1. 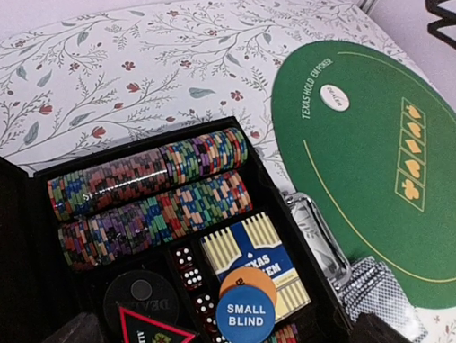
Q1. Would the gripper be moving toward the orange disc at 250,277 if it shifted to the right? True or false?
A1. true

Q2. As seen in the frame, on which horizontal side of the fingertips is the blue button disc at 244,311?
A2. right

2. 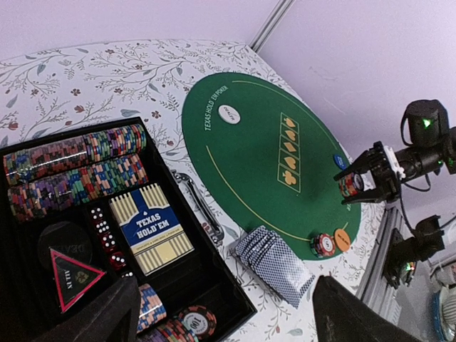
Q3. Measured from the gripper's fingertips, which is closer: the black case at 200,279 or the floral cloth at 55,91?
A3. black case

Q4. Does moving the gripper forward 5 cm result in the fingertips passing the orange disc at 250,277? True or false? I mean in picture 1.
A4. false

